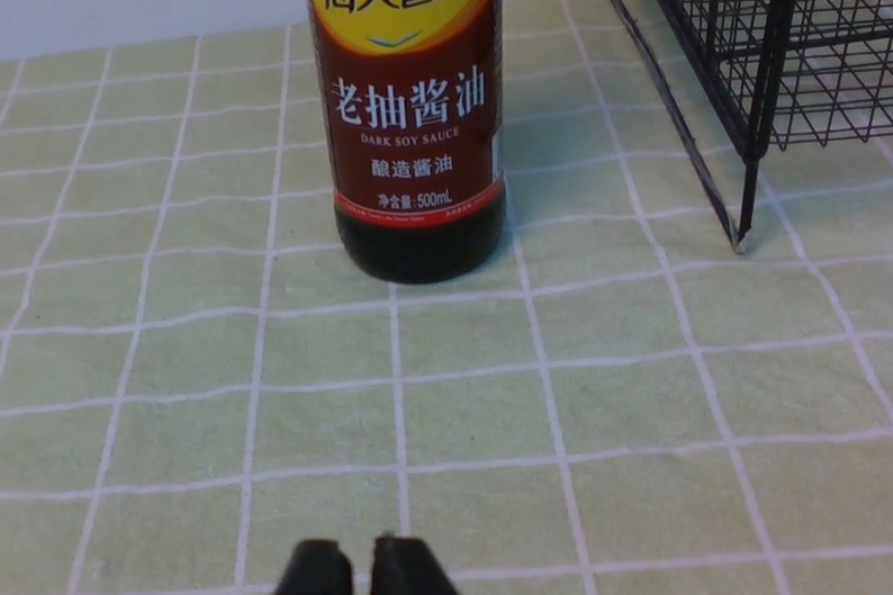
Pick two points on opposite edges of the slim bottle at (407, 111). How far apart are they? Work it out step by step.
Physical size ≈ 5.8 cm
Opposite edges: (323, 113), (502, 110)
Apparent size = √((502 - 323)² + (113 - 110)²) = 179 px
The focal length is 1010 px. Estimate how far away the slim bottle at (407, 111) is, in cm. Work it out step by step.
Depth = focal length × physical size / apparent size = 1010 × 5.8 / 179 = 32.7 cm
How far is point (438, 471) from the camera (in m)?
0.305
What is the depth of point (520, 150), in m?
0.429
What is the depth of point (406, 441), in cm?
31.5
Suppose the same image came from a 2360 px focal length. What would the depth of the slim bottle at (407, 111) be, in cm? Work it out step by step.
Depth = focal length × physical size / apparent size = 2360 × 5.8 / 179 = 76.5 cm
